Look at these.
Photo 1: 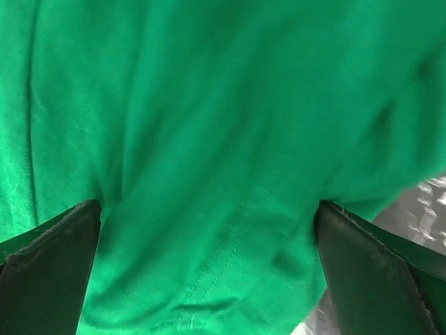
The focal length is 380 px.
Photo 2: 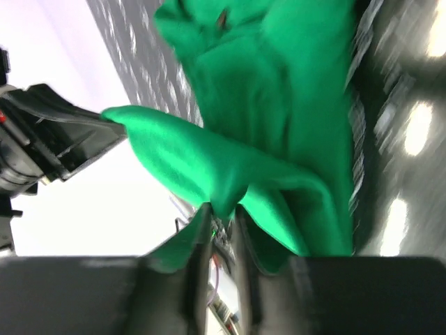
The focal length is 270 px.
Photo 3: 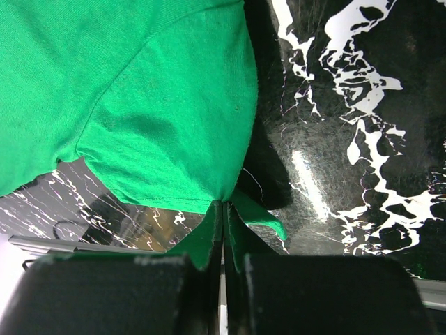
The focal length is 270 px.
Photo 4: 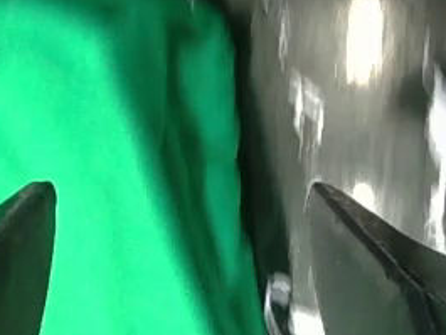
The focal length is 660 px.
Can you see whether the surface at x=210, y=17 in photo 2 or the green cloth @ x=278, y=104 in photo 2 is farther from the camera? surface at x=210, y=17 in photo 2
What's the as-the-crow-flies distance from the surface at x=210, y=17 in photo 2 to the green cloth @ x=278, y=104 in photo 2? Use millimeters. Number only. 103
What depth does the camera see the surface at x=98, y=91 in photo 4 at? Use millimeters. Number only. 162
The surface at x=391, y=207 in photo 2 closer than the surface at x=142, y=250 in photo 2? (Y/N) Y.
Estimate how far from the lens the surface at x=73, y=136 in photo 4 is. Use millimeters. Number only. 181
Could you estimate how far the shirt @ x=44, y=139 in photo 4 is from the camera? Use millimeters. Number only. 193
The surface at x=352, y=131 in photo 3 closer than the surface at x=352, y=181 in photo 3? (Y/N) Y.
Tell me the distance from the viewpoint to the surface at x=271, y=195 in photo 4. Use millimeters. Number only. 199
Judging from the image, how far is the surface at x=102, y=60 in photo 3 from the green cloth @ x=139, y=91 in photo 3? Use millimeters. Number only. 26
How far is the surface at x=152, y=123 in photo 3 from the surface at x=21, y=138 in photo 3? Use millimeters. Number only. 157
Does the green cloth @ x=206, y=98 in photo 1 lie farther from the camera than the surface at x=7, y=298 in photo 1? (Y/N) Y.
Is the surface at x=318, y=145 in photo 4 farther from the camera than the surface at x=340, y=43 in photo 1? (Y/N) Y.
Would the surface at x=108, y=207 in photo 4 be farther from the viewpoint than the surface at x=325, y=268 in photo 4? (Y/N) Y.
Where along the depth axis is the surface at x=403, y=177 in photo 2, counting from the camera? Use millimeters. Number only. 153
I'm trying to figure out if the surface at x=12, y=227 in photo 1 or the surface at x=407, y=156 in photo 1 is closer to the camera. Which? surface at x=407, y=156 in photo 1
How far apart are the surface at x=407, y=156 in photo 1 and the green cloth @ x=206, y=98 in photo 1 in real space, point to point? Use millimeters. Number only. 75
